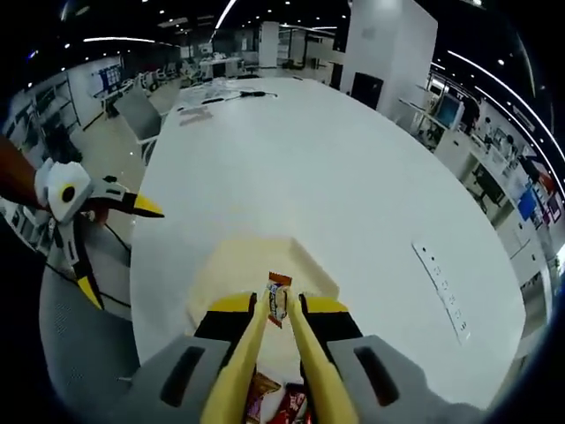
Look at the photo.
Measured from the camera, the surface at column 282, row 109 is 76.5 cm away.
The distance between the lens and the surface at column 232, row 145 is 53.5 cm.
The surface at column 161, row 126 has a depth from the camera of 120.2 cm.
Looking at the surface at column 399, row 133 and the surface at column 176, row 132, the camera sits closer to the surface at column 176, row 132.
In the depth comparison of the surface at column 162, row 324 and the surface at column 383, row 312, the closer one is the surface at column 162, row 324.
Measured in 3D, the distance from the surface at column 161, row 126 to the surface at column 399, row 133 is 168.7 cm.
